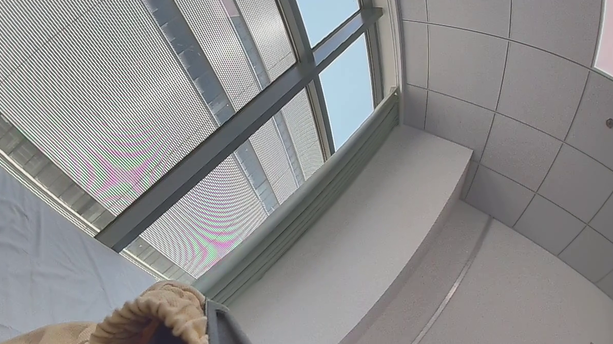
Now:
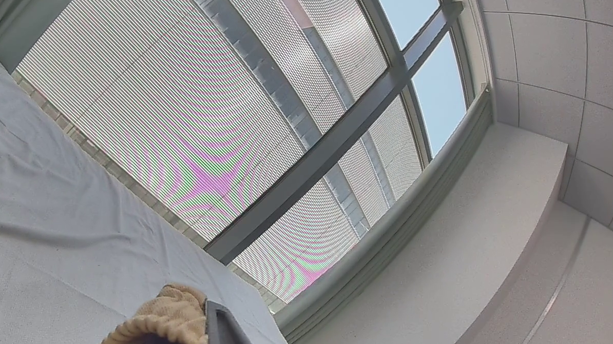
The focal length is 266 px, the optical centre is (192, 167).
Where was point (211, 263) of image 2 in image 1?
[98, 251]
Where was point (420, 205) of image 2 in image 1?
[320, 196]
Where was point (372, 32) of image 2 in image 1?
[284, 25]
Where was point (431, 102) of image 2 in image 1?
[336, 99]
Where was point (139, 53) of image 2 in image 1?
[28, 24]
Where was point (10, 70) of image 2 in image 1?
out of view
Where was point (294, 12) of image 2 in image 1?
out of view
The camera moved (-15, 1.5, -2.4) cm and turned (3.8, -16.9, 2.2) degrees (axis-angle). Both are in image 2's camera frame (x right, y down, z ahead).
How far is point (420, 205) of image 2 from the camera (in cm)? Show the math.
In image 1: (320, 196)
Lens distortion: too large to triangulate
Estimated depth ≈ 155.3 cm
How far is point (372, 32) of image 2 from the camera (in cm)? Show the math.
In image 1: (284, 25)
Lens distortion: too large to triangulate
Estimated depth ≈ 132.0 cm
